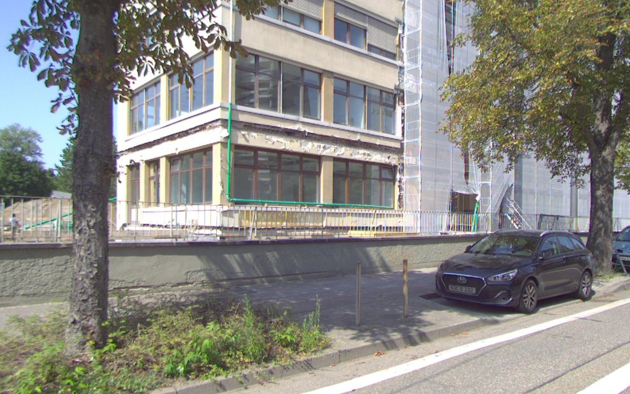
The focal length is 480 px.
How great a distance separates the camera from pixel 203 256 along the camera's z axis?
9798 mm

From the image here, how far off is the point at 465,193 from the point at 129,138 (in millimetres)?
21591

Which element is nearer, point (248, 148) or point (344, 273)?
point (344, 273)

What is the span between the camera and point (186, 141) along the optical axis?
2294cm

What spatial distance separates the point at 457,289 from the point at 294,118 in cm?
1543

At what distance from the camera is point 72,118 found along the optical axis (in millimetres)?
5100

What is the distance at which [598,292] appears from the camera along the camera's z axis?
11.1 m

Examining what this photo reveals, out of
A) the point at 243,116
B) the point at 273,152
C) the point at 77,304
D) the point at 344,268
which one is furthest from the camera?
the point at 273,152

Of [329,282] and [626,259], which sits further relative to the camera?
[626,259]

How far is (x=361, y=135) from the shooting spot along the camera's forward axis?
85.1ft

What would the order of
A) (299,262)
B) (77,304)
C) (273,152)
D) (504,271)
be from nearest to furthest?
1. (77,304)
2. (504,271)
3. (299,262)
4. (273,152)

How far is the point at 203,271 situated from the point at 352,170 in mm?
22298

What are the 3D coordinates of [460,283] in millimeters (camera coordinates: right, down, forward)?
(2731, 1559, 8884)

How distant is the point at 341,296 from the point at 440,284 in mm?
2095

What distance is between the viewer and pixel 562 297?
1020 centimetres

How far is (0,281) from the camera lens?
7.52 m

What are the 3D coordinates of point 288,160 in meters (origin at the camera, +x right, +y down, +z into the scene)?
(-1.44, -1.89, 26.20)

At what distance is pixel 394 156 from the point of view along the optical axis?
2782cm

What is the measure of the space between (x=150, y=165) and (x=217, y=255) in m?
18.9

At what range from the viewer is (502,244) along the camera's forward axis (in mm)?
10951

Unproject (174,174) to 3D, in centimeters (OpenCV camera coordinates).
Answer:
(-731, -115, 2505)

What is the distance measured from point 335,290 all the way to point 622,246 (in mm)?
11433

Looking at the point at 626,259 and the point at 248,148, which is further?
the point at 248,148
